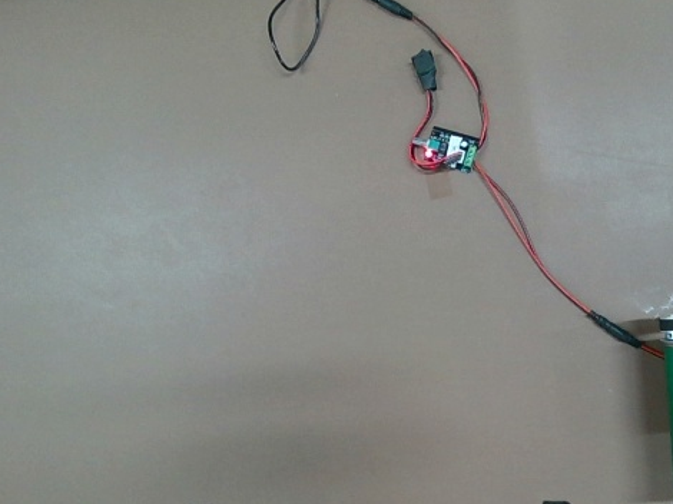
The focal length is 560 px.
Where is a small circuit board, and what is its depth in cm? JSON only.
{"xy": [446, 142], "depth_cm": 55.1}
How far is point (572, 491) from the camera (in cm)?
57.7
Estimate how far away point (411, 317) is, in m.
0.581
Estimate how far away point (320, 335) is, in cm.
59.4
